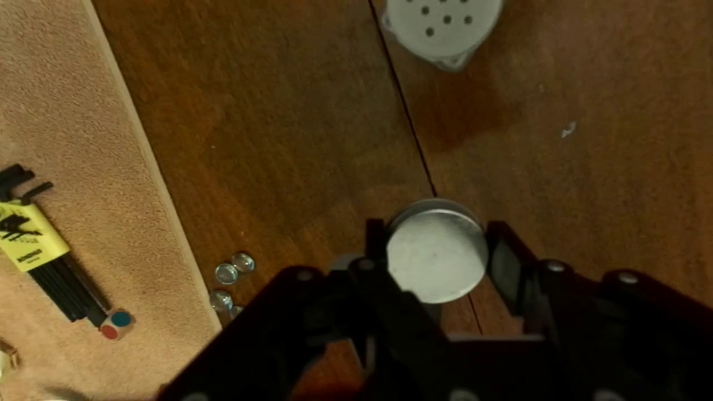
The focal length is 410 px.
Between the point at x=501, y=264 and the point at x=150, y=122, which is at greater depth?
point at x=150, y=122
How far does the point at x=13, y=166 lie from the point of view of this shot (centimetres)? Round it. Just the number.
33
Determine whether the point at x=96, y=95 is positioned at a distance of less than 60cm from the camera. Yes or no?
Yes.
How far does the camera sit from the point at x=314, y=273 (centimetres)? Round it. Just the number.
12
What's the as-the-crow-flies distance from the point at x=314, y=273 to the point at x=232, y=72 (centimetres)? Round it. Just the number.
20
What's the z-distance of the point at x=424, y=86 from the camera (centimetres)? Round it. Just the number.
26
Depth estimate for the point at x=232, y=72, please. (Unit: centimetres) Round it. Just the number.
28
